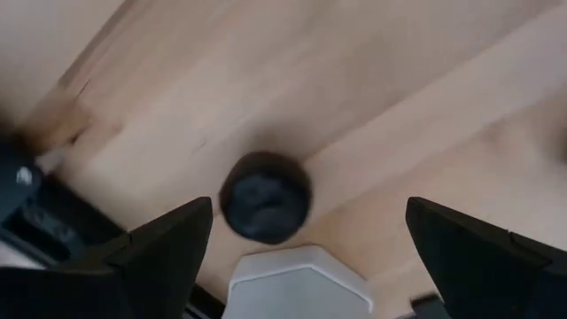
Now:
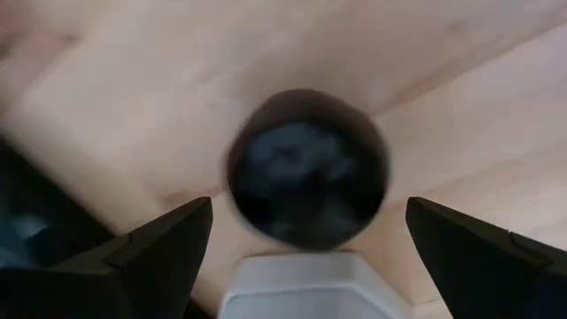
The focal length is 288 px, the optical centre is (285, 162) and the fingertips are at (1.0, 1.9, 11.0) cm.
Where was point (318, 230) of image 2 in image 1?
[279, 230]
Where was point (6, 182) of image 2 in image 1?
[77, 221]
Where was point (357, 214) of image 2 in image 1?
[300, 218]
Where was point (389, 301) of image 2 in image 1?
[342, 276]
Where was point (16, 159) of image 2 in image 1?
[81, 206]
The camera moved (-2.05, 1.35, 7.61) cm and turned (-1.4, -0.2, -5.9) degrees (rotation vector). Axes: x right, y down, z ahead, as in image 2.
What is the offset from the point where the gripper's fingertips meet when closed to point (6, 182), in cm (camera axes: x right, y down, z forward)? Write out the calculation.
Match in image 1: (77, 221)
Lens distortion: small
Corrected for the turn = (77, 221) rotated by (1.4, 0.2, 5.9) degrees = (75, 192)
Shift in x = 75 − 6 = 69 px
Pixels from centre = 75 − 285 = -210 px
Depth = (focal length × move right − pixels from centre × move ahead) ÷ shift = (288 × (-2.05) − (-210) × 7.61) ÷ 69 = (-590.4 − (-1598.1)) ÷ 69 = 1007.7 ÷ 69 = 14.6 cm
Right of the camera ≈ -14.3 cm
Down from the camera ≈ 1.0 cm
From the fingertips = (right, down, depth) − fingertips = (-14.3, 1.0, 14.6) − (1.0, 1.9, 11.0) = (-15.3, -0.9, 3.6) cm
Would the fingertips close on that exact spot? no
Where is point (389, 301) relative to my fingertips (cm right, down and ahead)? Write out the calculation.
Match in image 1: (342, 276)
Lens distortion: small
Corrected for the turn = (342, 276) rotated by (1.4, 0.2, 5.9) degrees = (331, 273)
Shift in x = 331 − 389 = -58 px
Pixels from centre = 331 − 285 = 46 px
Depth = (focal length × move right − pixels from centre × move ahead) ÷ shift = (288 × (-2.05) − 46 × 7.61) ÷ (-58) = (-590.4 − 350.06) ÷ (-58) = -940.46 ÷ (-58) = 16.2 cm
Right of the camera = (x − centre x) × depth ÷ focal length = (389 − 285) × 16.2 ÷ 288 = 5.8 cm
Down from the camera = (y − centre y) × depth ÷ focal length = (301 − 162) × 16.2 ÷ 288 = 7.8 cm
From the fingertips = (right, down, depth) − fingertips = (5.8, 7.8, 16.2) − (1.0, 1.9, 11.0) = (4.8, 5.9, 5.2) cm
Would the fingertips close on that exact spot? no
